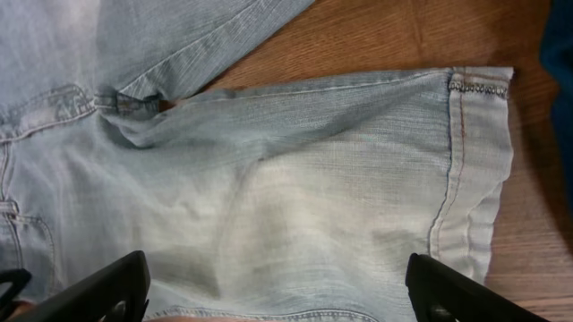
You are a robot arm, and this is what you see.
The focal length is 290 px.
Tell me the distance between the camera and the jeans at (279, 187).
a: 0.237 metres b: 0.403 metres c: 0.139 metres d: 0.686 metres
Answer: a
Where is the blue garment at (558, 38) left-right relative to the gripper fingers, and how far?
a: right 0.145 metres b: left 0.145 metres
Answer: a
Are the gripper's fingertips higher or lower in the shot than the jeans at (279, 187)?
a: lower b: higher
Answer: a
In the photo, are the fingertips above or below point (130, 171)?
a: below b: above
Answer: a
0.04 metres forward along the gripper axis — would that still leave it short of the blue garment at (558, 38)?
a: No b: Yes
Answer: b
